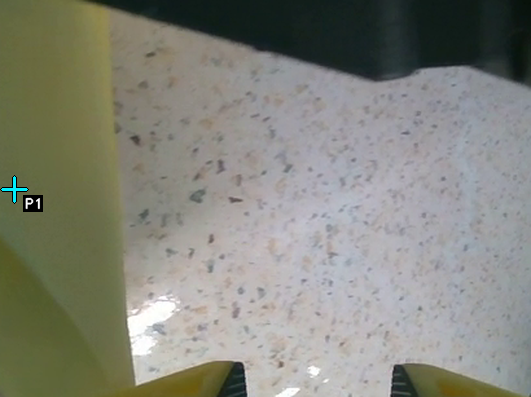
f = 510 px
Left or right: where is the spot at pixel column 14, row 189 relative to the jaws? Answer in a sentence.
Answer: Relative to the end effector, the spot at pixel column 14, row 189 falls on the left.
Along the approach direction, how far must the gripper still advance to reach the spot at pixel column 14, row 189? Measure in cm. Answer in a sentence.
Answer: Along the gripper's pointing direction, the spot at pixel column 14, row 189 lies ahead of the fingertips by 1.5 cm.
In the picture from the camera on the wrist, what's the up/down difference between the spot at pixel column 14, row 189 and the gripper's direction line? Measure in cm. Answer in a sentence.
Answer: In the wrist camera image, the vertical offset of the spot at pixel column 14, row 189 from the gripper's pointing line is 3.3 cm up.
